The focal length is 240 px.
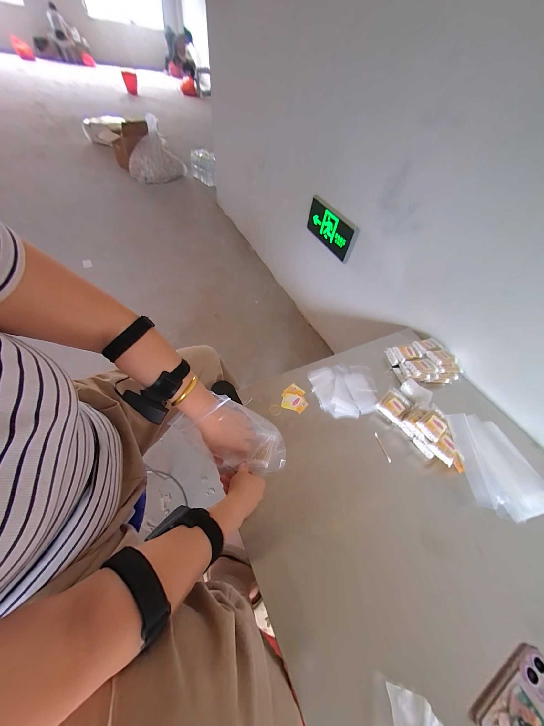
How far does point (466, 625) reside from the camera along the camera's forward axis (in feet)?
1.322

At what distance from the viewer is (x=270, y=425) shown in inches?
21.09

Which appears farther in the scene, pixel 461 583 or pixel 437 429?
pixel 437 429

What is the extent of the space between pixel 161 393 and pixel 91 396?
0.615ft

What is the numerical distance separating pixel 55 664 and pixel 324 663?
1.317ft

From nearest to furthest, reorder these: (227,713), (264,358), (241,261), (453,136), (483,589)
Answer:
(227,713)
(483,589)
(453,136)
(264,358)
(241,261)

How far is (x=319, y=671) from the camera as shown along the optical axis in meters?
0.365

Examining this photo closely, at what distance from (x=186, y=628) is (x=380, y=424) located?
21.55 inches

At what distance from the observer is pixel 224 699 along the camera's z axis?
20.0 centimetres

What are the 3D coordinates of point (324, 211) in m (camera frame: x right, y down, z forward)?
(0.229, -0.662, 1.044)

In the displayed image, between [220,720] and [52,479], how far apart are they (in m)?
0.237

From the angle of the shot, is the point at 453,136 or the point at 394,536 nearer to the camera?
the point at 394,536

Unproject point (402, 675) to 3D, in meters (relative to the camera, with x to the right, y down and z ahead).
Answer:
(0.201, 0.480, 0.366)

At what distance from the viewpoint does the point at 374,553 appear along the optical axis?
0.454 meters

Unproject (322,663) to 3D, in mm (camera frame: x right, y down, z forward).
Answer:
(78, 467, 371)

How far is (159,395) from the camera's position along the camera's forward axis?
1.236 ft

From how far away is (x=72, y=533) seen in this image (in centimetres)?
29.9

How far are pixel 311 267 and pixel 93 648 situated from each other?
1.519 meters

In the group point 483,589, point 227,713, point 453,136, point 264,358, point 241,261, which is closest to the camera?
point 227,713

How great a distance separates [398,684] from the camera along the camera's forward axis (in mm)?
359

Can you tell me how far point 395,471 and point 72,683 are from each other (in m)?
0.580

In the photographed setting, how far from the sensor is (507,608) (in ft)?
1.392
